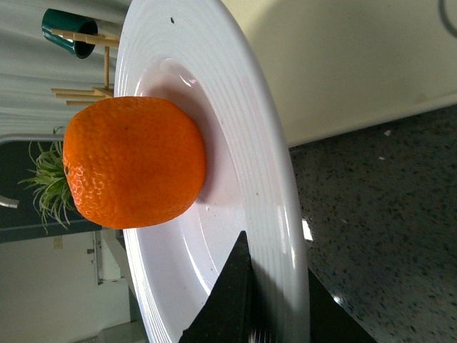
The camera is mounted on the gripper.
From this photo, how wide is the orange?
68 mm
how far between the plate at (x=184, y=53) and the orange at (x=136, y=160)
51 mm
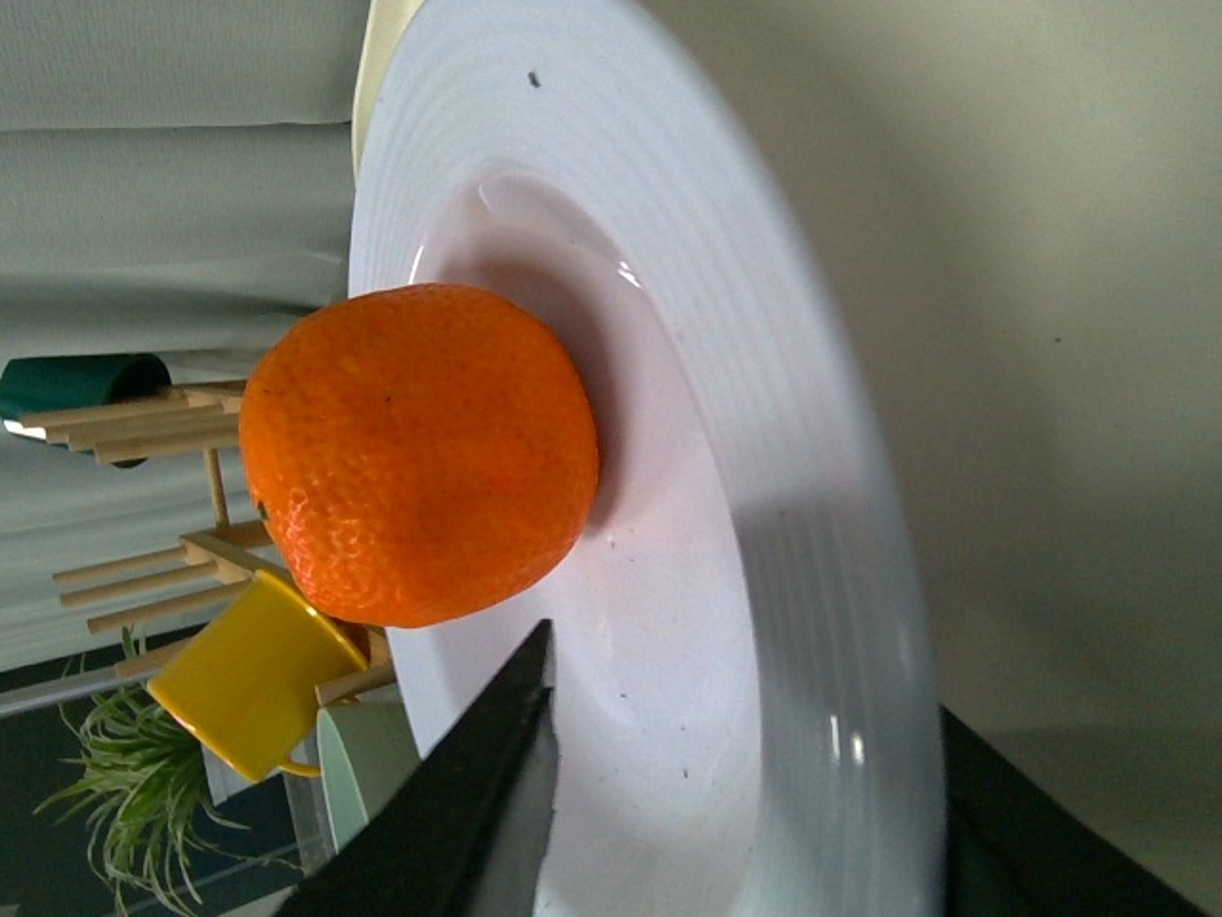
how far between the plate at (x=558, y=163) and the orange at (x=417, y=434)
52 mm
